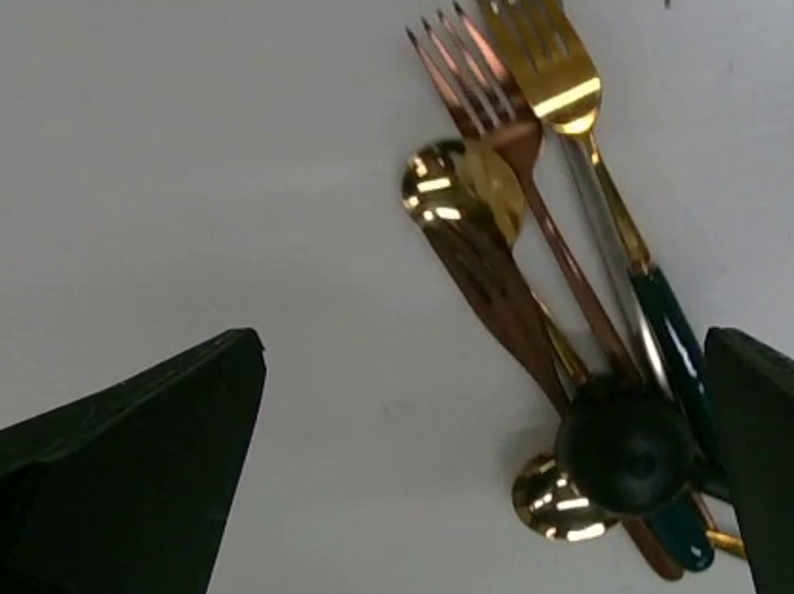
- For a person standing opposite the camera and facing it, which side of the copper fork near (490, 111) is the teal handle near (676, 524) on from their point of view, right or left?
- left
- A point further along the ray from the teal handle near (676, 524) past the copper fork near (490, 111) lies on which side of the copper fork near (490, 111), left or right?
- left
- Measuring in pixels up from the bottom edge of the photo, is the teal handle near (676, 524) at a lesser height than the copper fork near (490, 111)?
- yes
